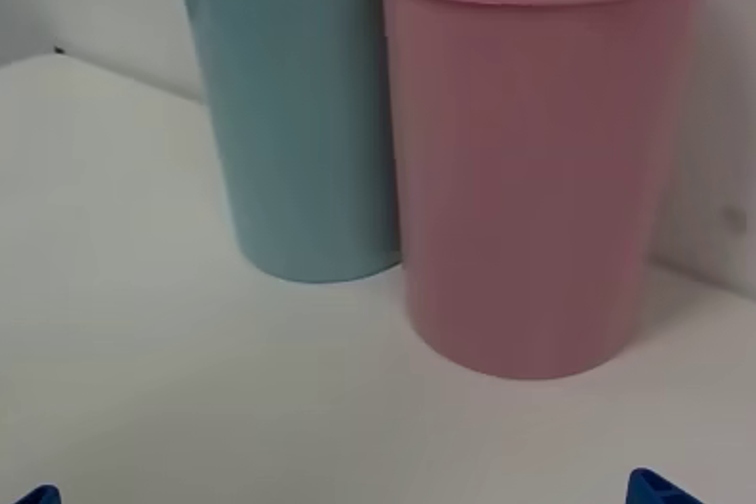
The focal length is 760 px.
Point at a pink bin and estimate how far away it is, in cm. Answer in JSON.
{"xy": [534, 110], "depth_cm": 33.9}
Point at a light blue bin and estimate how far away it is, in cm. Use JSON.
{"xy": [289, 33], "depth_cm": 42.2}
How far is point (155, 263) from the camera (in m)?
0.572
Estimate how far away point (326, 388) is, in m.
0.451
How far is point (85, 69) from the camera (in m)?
0.933
